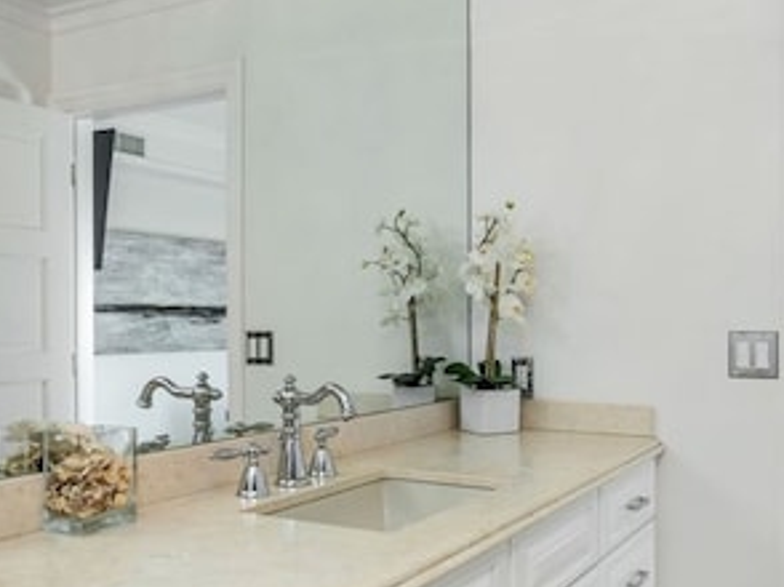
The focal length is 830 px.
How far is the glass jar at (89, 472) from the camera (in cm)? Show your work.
Opposite edges: (89, 426), (89, 531)
True size ≈ 16.4 cm
Size in the image = 531 - 426 = 105 px
Distance = focal length × true size / size in the image = 830 × 16.4 / 105 = 129.6 cm
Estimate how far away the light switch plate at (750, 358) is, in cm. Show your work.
Opposite edges: (727, 354), (779, 354)
True size ≈ 13.1 cm
Size in the image = 779 - 727 = 52 px
Distance = focal length × true size / size in the image = 830 × 13.1 / 52 = 209.1 cm
